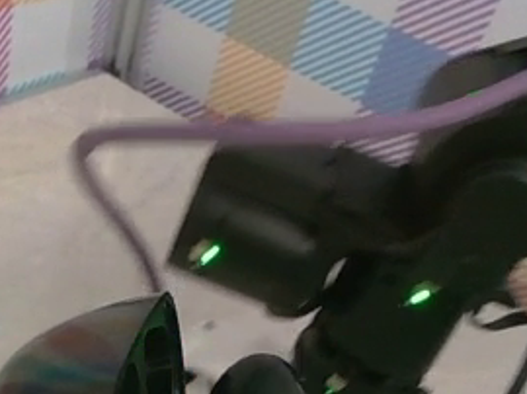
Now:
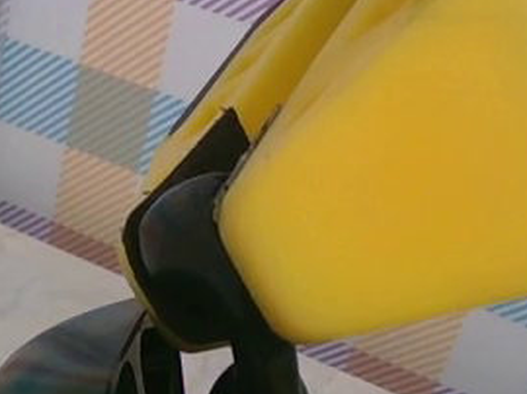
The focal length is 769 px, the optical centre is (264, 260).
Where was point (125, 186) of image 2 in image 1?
[275, 79]
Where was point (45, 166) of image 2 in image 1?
[204, 53]
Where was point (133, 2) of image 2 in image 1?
out of view
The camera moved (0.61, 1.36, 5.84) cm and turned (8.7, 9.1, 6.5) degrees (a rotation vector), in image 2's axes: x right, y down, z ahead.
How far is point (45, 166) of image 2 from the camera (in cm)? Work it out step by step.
Match in image 1: (204, 53)
Lens distortion: small
Corrected for the turn = (204, 53) rotated by (-8.7, -9.1, -6.5) degrees = (65, 185)
Parallax in x = 65 - 45 = 20 px
Pixels from centre = 65 - 264 = -199 px
Depth = (focal length * move right - pixels from centre * move ahead) / parallax = (769 * 0.61 - (-199) * 5.84) / 20 = (469.09 - (-1162.16)) / 20 = 1631.25 / 20 = 81.6 cm
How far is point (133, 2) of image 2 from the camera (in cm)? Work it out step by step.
Match in image 1: out of view, so can't triangulate
Depth by eye ≈ 72.9 cm
